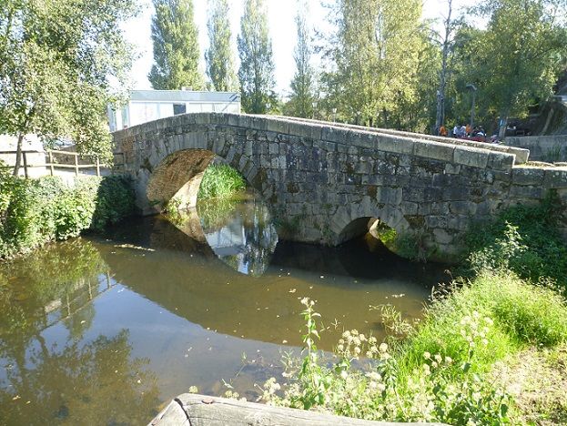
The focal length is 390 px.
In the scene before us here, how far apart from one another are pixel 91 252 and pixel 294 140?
5.47 meters

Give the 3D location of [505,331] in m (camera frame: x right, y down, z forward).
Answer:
(2.34, 1.25, 4.14)

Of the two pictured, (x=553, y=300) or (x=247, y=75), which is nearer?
(x=553, y=300)

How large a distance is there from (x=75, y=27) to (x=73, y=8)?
1.19ft

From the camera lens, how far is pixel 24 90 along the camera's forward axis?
7.45 metres

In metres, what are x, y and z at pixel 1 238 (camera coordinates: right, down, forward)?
(-5.92, 0.53, 8.23)

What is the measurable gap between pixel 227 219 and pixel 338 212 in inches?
221

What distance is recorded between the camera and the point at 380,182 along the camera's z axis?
771cm

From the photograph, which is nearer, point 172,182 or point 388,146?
point 388,146

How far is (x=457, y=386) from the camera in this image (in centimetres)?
295

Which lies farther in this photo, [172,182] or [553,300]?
[172,182]

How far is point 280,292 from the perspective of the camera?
671 centimetres

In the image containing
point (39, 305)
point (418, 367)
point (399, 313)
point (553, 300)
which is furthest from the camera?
point (39, 305)

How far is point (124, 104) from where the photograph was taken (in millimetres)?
9875

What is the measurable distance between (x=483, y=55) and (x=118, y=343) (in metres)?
16.9

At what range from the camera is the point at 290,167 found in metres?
8.97

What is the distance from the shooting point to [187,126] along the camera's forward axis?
10.8 metres

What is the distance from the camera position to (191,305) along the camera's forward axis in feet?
21.2

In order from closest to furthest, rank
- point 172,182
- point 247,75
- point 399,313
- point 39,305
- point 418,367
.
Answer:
point 418,367
point 399,313
point 39,305
point 172,182
point 247,75

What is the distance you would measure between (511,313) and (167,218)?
1098 centimetres

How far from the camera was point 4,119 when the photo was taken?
7.43 metres

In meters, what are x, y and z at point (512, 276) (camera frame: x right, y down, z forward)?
(3.08, 0.85, 5.26)

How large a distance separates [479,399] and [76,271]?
7.88 meters
